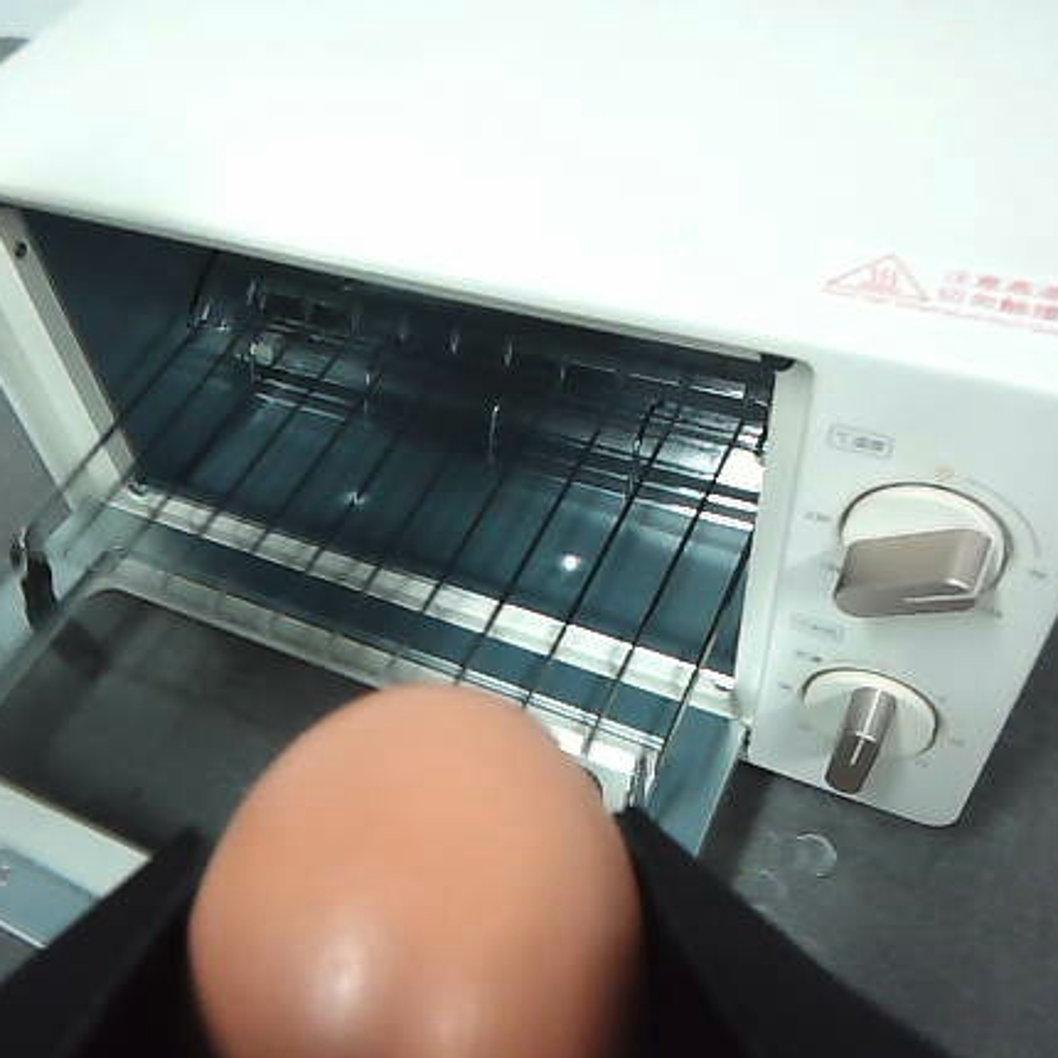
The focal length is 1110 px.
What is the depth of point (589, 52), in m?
0.34
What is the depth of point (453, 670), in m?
0.42
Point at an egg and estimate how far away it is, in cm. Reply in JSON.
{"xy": [414, 928], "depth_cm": 8.8}
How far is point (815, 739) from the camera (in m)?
0.34
